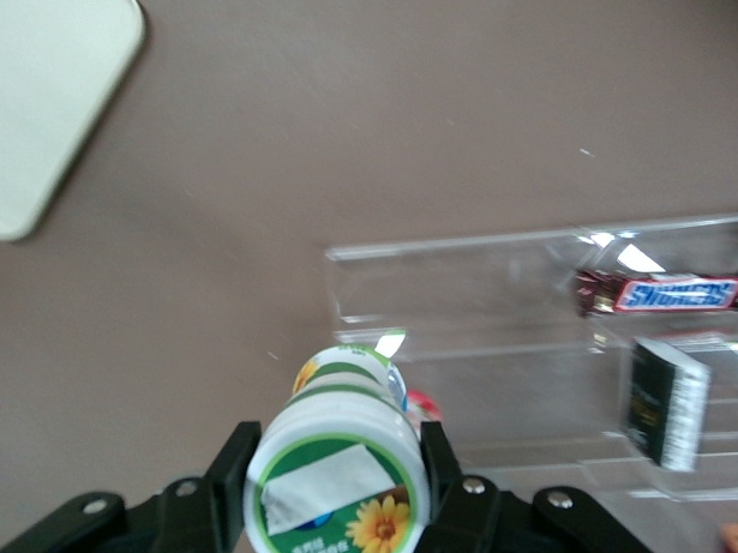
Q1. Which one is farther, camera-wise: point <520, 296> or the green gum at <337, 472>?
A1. point <520, 296>

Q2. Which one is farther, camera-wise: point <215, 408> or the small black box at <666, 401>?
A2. point <215, 408>

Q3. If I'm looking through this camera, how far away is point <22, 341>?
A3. roughly 47.3 cm

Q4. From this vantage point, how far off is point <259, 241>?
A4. roughly 44.1 cm

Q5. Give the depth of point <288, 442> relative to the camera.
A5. roughly 12.8 cm

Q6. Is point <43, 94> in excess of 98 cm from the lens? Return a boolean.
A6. false

